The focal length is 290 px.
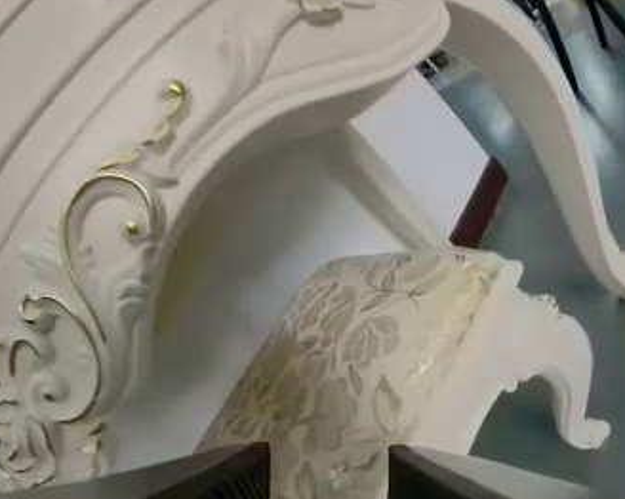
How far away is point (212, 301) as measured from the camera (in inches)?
17.97

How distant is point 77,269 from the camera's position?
10.3 centimetres

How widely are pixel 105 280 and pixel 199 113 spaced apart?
0.268 feet

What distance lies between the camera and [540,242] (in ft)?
2.031

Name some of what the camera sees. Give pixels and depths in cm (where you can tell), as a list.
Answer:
- stool [372,345]
- cream table [183,79]: 12.1 cm

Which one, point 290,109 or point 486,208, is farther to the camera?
point 486,208

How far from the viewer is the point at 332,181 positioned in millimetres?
564

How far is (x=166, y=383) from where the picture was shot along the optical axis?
1.344 feet

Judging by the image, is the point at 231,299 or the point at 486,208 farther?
the point at 486,208

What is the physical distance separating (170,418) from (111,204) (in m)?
0.442

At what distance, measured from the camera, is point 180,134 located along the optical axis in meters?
0.120

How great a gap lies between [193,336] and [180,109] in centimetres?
39.9

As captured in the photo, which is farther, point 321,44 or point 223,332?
point 223,332

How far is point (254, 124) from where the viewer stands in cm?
13.0

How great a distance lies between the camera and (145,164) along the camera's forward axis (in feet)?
0.378

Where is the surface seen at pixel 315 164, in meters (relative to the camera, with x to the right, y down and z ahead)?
(0.005, -0.159, 0.545)

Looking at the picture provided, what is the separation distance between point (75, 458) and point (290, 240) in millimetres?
456

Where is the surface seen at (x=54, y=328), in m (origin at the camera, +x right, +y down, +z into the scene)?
(-0.110, 0.028, 0.096)
